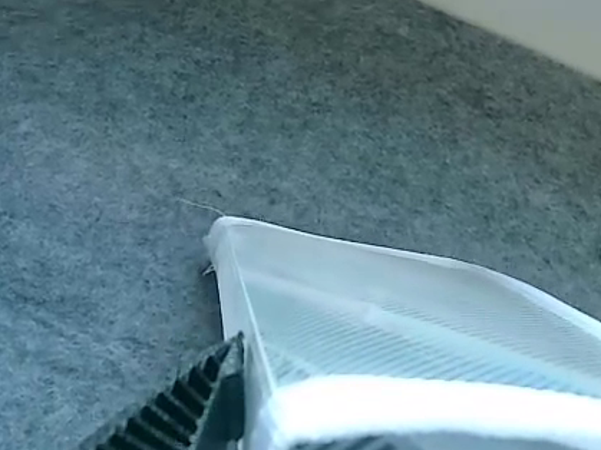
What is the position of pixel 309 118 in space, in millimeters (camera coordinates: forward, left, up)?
(400, -5, 65)

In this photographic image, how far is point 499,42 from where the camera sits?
49.3cm

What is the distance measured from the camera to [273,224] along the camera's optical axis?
344 mm

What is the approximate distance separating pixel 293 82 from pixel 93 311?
0.203 metres

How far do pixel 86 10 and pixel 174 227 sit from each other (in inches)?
6.77

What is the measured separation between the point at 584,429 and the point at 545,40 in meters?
0.419

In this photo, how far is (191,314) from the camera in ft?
0.980

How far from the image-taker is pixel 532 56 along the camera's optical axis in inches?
19.31

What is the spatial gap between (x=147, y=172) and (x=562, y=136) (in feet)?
0.911

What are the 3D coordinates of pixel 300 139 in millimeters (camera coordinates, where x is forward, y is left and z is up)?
(387, 0, 50)

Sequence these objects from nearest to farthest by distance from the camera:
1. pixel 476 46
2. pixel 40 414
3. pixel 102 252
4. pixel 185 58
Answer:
pixel 40 414 < pixel 102 252 < pixel 185 58 < pixel 476 46

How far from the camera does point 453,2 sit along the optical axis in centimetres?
47.7

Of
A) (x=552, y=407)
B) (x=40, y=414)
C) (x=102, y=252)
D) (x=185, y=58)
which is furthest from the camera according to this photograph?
(x=185, y=58)

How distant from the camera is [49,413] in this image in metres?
0.255

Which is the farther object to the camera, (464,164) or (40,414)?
(464,164)

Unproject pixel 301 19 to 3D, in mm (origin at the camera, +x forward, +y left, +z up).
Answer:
(457, -1, 142)

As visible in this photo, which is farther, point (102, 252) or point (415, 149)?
point (415, 149)

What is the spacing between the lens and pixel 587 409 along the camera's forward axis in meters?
0.112

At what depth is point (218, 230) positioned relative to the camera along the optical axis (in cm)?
32.7

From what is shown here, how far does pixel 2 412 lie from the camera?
0.251 meters

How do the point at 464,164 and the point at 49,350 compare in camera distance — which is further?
the point at 464,164

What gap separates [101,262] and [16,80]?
129 millimetres

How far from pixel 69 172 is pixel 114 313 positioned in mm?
86
